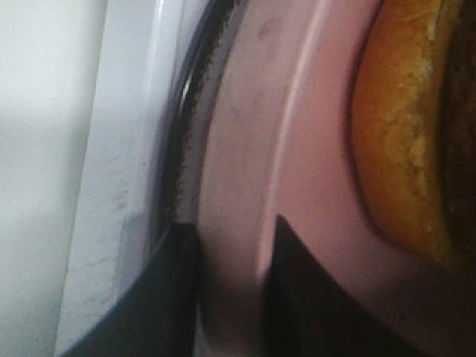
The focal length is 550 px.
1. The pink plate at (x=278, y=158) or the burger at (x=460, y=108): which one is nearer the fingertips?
The nearer one: the pink plate.
